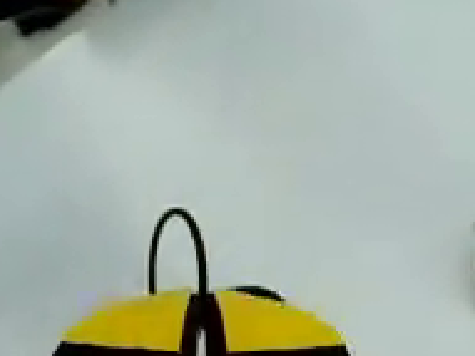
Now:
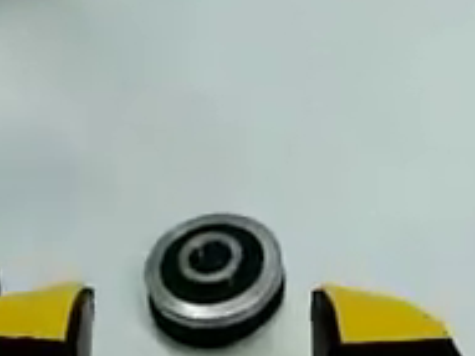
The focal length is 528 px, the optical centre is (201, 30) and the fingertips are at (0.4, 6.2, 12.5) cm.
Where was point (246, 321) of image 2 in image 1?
out of view
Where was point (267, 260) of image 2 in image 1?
out of view
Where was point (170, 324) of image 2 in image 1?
out of view
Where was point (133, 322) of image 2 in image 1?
[463, 306]
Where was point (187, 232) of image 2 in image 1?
out of view
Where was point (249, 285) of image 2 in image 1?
out of view
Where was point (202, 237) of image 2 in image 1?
out of view
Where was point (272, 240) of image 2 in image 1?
out of view
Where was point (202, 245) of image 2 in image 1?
out of view
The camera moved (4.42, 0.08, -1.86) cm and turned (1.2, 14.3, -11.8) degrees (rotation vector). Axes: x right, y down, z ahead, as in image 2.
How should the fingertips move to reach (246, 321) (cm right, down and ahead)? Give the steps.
Match in image 1: out of view, so can't triangulate
Depth ≈ 13.2 cm
Right of the camera ≈ 1.3 cm
Down from the camera ≈ 8.2 cm
Offset = (right, down, depth) - fingertips = (1.3, 8.2, 13.2) - (0.4, 6.2, 12.5) = (0.9, 2.0, 0.7) cm
Would the fingertips close on that exact spot? no
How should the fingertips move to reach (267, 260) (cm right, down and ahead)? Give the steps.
Match in image 1: out of view, so can't triangulate
Depth ≈ 14.3 cm
Right of the camera ≈ 1.9 cm
Down from the camera ≈ 6.7 cm
Offset = (right, down, depth) - fingertips = (1.9, 6.7, 14.3) - (0.4, 6.2, 12.5) = (1.5, 0.5, 1.8) cm
Would the fingertips close on that exact spot? no
